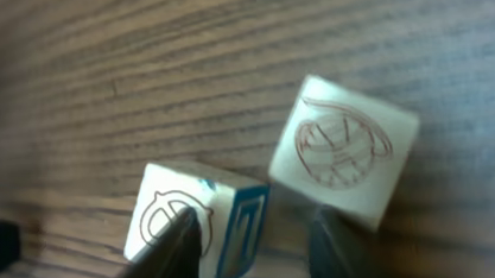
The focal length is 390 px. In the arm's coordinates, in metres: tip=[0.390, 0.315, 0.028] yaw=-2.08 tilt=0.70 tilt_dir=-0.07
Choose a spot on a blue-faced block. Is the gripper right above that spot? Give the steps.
Blue-faced block: at (236, 229)
Where the gripper would land: (288, 212)
Offset right in the image ≈ -0.010 m
Offset up in the image ≈ -0.003 m
Image right, in the arm's axes = (cos(yaw), sin(yaw)) = (cos(-2.08), sin(-2.08)) = (-0.487, -0.873)
Image up, in the arm's axes = (-sin(yaw), cos(yaw)) = (0.873, -0.487)
Move = offset right · image right + offset up · image up = -0.010 · (-0.487, -0.873) + (-0.003) · (0.873, -0.487) = (0.002, 0.010) m
Target = tip + move = (0.390, 0.315) + (0.002, 0.010) = (0.392, 0.325) m
Length of the move = √(0.002² + 0.010²) = 0.010 m
Lined up (within 0.02 m)? 0.010 < 0.02, so yes
